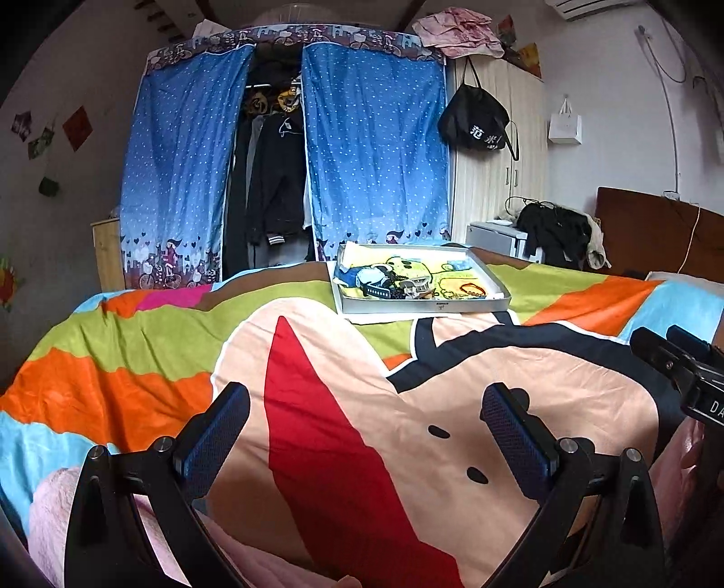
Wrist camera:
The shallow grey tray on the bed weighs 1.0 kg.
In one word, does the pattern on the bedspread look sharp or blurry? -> Sharp
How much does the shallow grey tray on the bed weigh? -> The tray weighs 1.0 kg.
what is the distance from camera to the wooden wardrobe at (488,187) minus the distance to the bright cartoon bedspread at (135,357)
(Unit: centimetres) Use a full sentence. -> Relative to the camera, the wooden wardrobe at (488,187) is deeper than the bright cartoon bedspread at (135,357) by 89.3 cm.
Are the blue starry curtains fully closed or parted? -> They are parted, leaving a gap in the middle that shows the clothes behind them.
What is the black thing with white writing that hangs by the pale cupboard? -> It is a black bag with a carrying strap.
